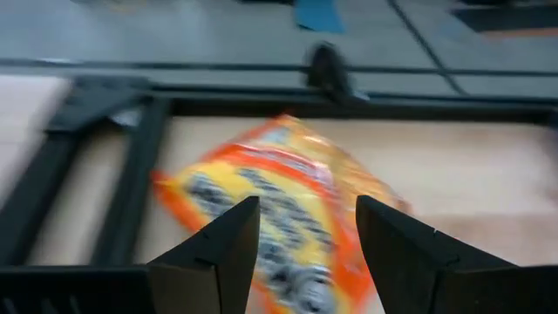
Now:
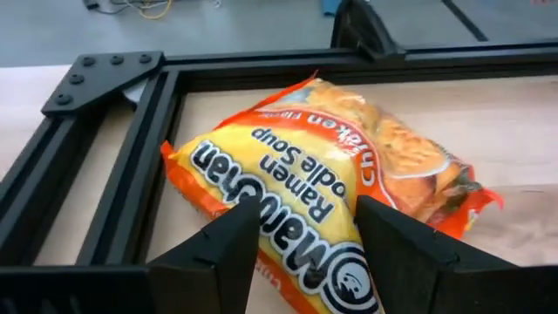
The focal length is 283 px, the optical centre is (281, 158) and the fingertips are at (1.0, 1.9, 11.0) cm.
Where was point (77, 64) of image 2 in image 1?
[73, 86]
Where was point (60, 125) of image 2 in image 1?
[55, 143]
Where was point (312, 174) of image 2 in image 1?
[289, 211]
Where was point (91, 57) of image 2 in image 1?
[86, 79]
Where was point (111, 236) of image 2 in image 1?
[110, 245]
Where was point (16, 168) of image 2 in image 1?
[11, 181]
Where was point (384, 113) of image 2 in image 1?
[344, 154]
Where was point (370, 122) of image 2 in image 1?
[334, 162]
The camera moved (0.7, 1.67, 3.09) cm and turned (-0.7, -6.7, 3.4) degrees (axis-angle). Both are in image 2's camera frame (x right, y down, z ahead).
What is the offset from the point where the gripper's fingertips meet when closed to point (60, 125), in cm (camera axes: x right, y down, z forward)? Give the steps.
In image 1: (55, 143)
Lens distortion: small
Corrected for the turn = (55, 143) rotated by (0.7, 6.7, -3.4) degrees = (104, 152)
Disparity in x = 104 - 60 = 44 px
Pixels from centre = 104 - 281 = -177 px
Depth = (focal length * move right - pixels from centre * move ahead) / disparity = (283 * 0.7 - (-177) * 3.09) / 44 = (198.1 - (-546.93)) / 44 = 745.03 / 44 = 16.9 cm
Right of the camera: about -13.4 cm
Down from the camera: about -2.0 cm
From the fingertips = (right, down, depth) - fingertips = (-13.4, -2.0, 16.9) - (1.0, 1.9, 11.0) = (-14.4, -3.9, 5.9) cm
Between the fingers? no
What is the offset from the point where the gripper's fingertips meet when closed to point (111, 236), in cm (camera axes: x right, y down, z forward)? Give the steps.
In image 1: (110, 245)
Lens distortion: small
Corrected for the turn = (110, 245) rotated by (0.7, 6.7, -3.4) degrees = (158, 245)
Disparity in x = 158 - 111 = 47 px
Pixels from centre = 158 - 281 = -123 px
Depth = (focal length * move right - pixels from centre * move ahead) / disparity = (283 * 0.7 - (-123) * 3.09) / 47 = (198.1 - (-380.07)) / 47 = 578.17 / 47 = 12.3 cm
Right of the camera = (x - centre x) * depth / focal length = (111 - 281) * 12.3 / 283 = -7.4 cm
Down from the camera = (y - centre y) * depth / focal length = (236 - 158) * 12.3 / 283 = 3.4 cm
From the fingertips = (right, down, depth) - fingertips = (-7.4, 3.4, 12.3) - (1.0, 1.9, 11.0) = (-8.4, 1.5, 1.3) cm
Between the fingers? no
